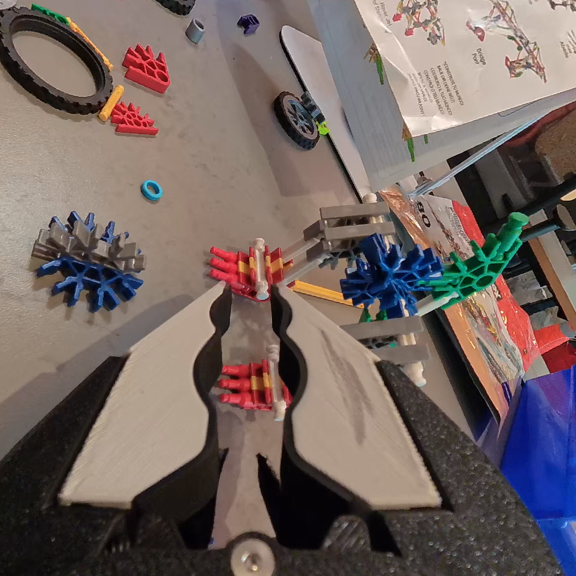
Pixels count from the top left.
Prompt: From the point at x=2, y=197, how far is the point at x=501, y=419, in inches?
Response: ~14.2 in

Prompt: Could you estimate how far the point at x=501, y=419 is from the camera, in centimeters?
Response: ~31.1 cm

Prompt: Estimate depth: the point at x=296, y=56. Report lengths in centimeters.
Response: ~35.6 cm

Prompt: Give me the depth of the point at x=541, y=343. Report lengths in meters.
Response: ~2.713 m

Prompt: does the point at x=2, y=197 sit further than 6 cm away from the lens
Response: yes

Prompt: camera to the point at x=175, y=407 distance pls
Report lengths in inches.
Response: ~3.0 in

